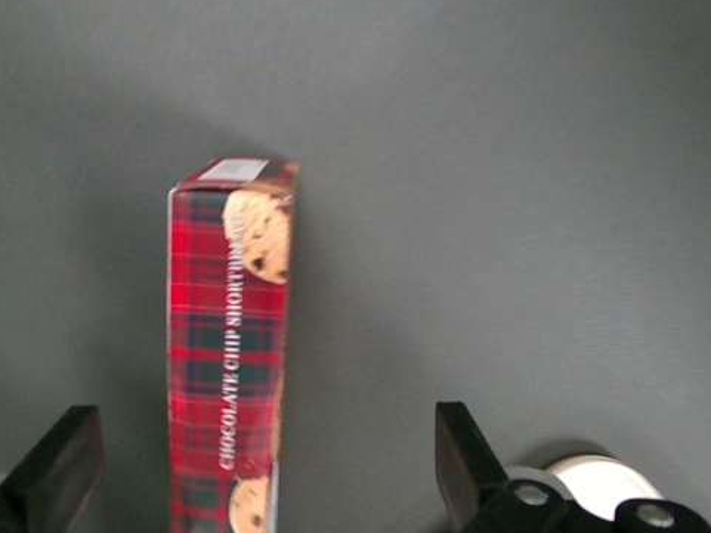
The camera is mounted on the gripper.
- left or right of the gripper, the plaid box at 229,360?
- My answer: left.
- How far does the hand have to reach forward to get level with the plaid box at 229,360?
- 3.6 cm.
